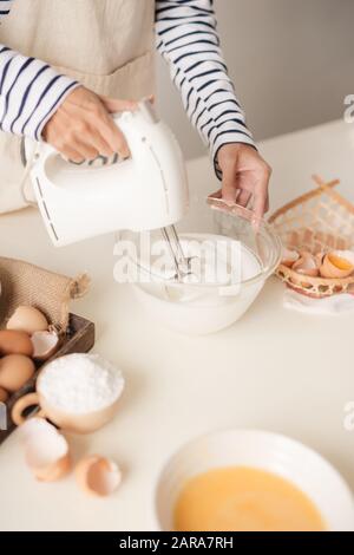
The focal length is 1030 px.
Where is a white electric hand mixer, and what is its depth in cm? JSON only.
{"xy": [117, 187], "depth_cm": 117.3}
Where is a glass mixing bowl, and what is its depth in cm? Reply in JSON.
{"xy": [207, 295], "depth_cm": 124.3}
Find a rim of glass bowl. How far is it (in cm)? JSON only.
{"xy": [250, 220], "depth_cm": 136.8}
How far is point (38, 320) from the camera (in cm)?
124.3
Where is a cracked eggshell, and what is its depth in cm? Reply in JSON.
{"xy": [45, 450], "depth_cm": 110.8}
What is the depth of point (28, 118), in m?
1.20
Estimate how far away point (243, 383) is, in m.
1.22
